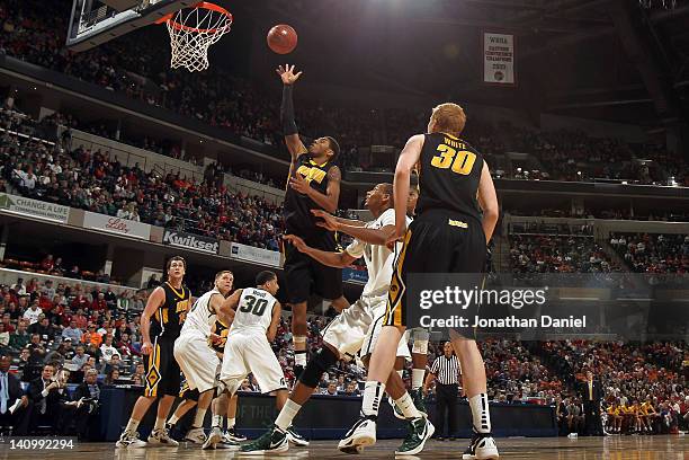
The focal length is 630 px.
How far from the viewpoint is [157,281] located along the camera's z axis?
70.3 ft

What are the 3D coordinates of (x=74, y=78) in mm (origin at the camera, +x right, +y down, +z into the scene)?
(-9062, -5089, 21219)

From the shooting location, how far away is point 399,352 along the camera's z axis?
4.76 meters

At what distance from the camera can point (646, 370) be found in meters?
22.9

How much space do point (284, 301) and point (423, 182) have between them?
20.7 m

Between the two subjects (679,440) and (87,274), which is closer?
(679,440)

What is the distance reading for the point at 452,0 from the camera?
27.9 metres

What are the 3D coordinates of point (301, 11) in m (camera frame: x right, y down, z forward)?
(-1.97, -9.92, 28.73)

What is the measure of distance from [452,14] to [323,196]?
26150mm

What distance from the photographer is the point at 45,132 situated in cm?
2031

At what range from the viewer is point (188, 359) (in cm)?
679

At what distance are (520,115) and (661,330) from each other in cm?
1531

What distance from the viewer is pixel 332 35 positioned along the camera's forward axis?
31.3m

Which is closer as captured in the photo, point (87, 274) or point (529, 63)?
point (87, 274)

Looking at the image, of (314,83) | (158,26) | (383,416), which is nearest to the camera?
(383,416)

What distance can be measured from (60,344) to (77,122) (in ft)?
42.7

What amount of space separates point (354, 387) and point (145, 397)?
24.1 feet

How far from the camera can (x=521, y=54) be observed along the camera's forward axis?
32.0m

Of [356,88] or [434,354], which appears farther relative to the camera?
[356,88]

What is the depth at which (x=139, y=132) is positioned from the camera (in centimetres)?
2491

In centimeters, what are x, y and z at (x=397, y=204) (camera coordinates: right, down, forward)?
(30, -14, 358)

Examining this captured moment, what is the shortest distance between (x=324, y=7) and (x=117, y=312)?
56.2 ft

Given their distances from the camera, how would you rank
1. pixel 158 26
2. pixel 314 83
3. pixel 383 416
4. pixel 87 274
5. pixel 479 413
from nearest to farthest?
pixel 479 413 < pixel 383 416 < pixel 87 274 < pixel 158 26 < pixel 314 83
